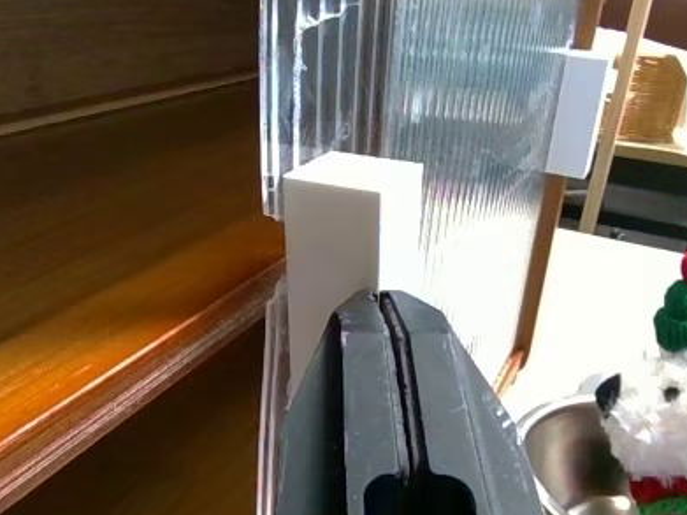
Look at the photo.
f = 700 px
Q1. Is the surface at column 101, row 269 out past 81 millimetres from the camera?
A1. Yes

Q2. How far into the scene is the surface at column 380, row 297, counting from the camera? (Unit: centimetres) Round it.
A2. 11 centimetres

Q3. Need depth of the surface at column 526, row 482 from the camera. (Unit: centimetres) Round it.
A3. 7 centimetres

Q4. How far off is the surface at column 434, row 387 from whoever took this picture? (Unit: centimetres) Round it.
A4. 8 centimetres

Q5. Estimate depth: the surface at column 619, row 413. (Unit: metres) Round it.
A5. 0.29 metres

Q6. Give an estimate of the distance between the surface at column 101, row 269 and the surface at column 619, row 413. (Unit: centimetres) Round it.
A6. 22 centimetres

